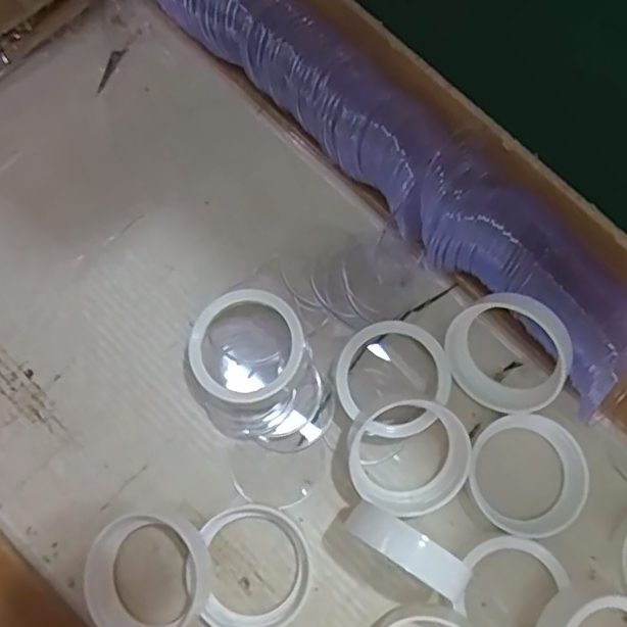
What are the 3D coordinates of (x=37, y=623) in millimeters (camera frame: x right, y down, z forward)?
(-121, 136, 270)

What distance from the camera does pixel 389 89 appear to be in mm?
284

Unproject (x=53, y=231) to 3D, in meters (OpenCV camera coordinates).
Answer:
(-0.130, -0.041, 0.308)

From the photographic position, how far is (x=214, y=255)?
0.31 metres

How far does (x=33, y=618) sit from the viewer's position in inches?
10.64

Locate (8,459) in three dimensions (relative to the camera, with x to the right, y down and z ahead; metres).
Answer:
(-0.140, 0.067, 0.283)

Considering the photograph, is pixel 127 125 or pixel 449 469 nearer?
pixel 449 469

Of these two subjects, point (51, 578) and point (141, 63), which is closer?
point (51, 578)

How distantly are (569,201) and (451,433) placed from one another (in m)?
0.12

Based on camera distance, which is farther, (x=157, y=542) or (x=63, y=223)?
(x=63, y=223)

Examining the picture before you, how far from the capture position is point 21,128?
1.062 feet

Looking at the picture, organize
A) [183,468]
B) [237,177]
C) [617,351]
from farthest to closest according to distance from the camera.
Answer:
[237,177]
[183,468]
[617,351]

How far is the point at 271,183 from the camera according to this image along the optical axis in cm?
32.0

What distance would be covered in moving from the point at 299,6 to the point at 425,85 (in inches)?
2.88

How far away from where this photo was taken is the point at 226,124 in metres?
0.33

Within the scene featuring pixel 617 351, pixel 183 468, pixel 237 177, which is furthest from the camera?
pixel 237 177

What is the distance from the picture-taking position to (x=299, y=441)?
0.950 ft

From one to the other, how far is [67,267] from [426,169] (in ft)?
0.58

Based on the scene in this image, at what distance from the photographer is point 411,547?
24.2 centimetres

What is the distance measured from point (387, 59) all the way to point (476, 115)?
4.9 centimetres

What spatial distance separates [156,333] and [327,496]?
0.367ft

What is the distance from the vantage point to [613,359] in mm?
257

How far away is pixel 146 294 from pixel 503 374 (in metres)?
0.18
